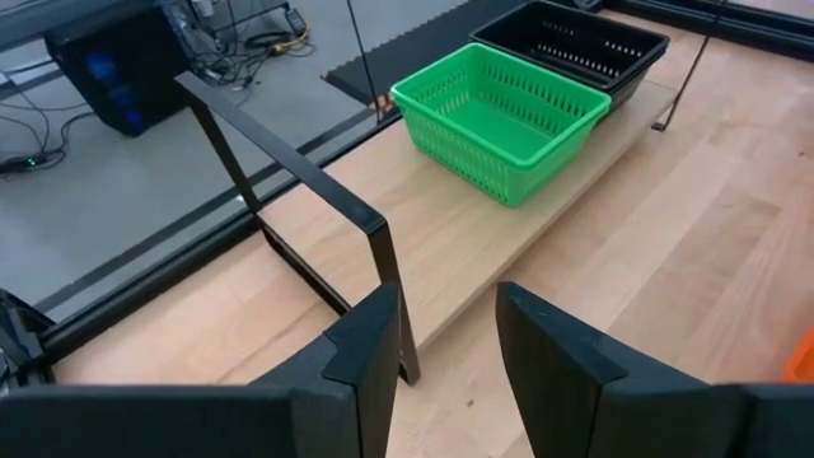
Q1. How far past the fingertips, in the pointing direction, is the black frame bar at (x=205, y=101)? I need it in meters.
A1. 0.166m forward.

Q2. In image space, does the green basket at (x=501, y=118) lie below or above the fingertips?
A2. The green basket at (x=501, y=118) appears above the fingertips in the photo.

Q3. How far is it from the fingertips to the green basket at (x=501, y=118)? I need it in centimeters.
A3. approx 34.5cm

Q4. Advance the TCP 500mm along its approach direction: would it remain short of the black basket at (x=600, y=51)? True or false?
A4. false

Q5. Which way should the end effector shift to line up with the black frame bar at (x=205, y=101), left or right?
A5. Confirmed: left.

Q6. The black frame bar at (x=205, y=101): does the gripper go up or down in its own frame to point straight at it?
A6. You'd move up.

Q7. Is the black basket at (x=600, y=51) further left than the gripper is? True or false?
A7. false

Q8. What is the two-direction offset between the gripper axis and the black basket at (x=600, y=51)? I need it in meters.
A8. It's 0.189m right and 0.088m up in the gripper's frame.

